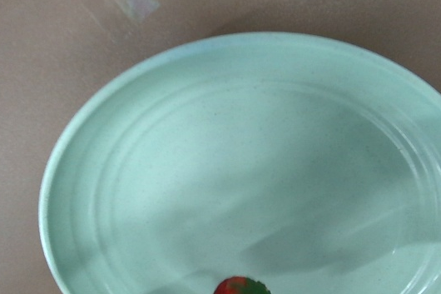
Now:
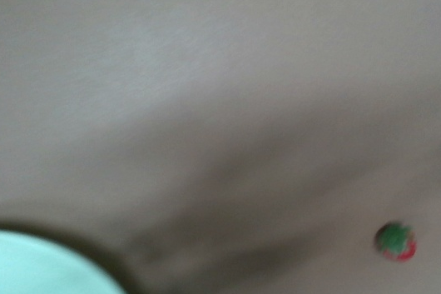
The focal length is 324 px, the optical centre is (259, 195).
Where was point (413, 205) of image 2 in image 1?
out of view
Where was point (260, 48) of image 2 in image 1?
out of view
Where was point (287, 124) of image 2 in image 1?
out of view
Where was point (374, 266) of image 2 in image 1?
out of view
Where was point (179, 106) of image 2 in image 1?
out of view
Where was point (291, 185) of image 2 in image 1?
out of view
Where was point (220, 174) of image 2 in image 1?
out of view
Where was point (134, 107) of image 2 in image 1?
out of view
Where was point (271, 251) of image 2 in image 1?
out of view
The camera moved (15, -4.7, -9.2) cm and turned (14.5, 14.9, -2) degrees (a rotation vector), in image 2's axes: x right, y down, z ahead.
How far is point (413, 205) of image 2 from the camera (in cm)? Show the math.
Match in image 1: out of view, so can't triangulate
Depth ≈ 29.2 cm
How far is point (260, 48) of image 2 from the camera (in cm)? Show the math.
Match in image 1: out of view, so can't triangulate
Depth ≈ 22.9 cm
